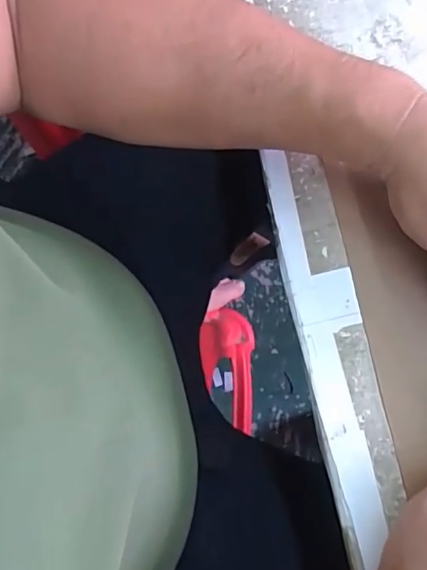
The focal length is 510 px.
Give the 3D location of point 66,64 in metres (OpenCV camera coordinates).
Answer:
(-0.072, -0.113, 0.266)

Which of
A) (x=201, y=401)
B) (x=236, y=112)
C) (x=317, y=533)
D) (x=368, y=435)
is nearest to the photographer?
(x=236, y=112)

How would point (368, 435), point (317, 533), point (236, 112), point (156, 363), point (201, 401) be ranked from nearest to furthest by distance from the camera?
point (236, 112)
point (368, 435)
point (156, 363)
point (317, 533)
point (201, 401)

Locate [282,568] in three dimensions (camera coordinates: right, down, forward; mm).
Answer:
(64, 241, 450)

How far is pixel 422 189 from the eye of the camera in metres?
0.246

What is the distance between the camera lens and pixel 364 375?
12.20 inches

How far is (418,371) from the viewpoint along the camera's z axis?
0.326 meters

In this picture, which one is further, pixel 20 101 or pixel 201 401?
pixel 201 401

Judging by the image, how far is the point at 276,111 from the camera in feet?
0.868

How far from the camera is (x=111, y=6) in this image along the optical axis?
0.821ft

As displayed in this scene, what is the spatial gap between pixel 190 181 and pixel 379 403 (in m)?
0.348

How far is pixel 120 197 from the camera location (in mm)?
582

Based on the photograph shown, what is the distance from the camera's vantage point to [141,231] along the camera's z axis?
61.0 centimetres

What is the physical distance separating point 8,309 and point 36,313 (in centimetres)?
1.4

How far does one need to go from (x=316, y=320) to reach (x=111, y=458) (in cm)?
13.8

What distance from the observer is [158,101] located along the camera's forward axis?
0.899ft

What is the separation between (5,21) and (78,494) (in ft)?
0.739

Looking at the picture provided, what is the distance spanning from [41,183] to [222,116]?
13.27 inches

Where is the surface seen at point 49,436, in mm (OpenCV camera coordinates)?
(-72, 69, 257)

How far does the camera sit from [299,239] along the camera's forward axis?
1.072 feet

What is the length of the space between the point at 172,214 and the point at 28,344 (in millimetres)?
358

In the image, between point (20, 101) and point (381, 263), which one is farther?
point (381, 263)
